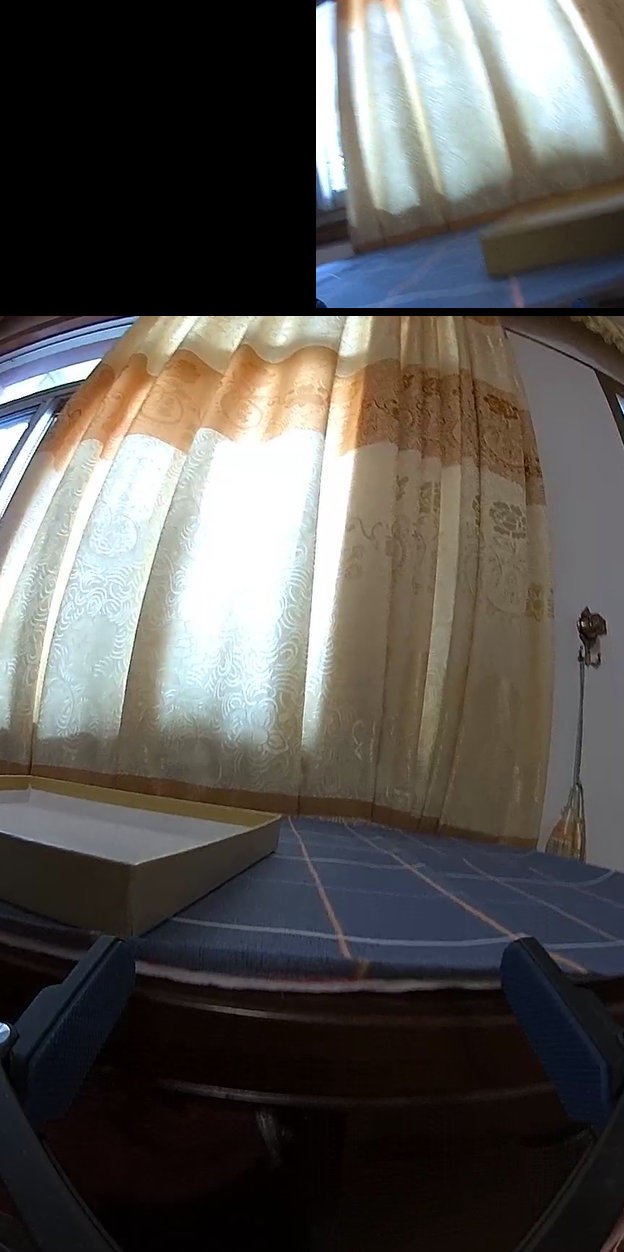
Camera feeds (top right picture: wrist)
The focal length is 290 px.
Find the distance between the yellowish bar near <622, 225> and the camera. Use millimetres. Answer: 183 mm
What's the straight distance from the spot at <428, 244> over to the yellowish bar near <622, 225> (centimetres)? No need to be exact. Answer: 46 cm
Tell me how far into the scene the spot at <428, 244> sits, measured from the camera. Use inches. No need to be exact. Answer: 23 in
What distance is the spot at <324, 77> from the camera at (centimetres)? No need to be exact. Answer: 94 cm
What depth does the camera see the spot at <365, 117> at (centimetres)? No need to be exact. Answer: 74 cm
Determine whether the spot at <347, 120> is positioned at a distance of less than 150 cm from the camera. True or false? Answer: true
